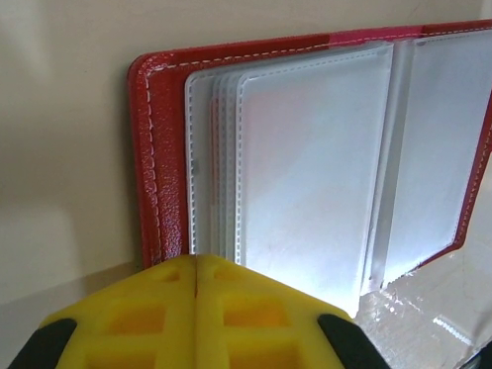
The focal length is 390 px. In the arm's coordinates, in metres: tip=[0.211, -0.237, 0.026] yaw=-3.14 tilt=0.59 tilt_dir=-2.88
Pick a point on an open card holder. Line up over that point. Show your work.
Open card holder: at (154, 151)
Where the gripper would land: (175, 254)
Gap right in the picture ~ -0.008 m
Gap up in the picture ~ 0.032 m
Picture right, in the arm's axes = (cos(yaw), sin(yaw)) = (cos(-3.14), sin(-3.14)) = (-1.000, -0.002)
Picture up, in the arm's axes = (-sin(yaw), cos(yaw)) = (0.002, -1.000)
Move = gap right * picture right + gap up * picture up = -0.008 * (-1.000, -0.002) + 0.032 * (0.002, -1.000) = (0.008, -0.032) m
Goal = tip + move = (0.211, -0.237) + (0.008, -0.032) = (0.219, -0.269) m
Length of the move = sqrt(0.008**2 + (-0.032)**2) = 0.033 m
Lined up before the move (within 0.02 m)? 0.033 >= 0.02, so no
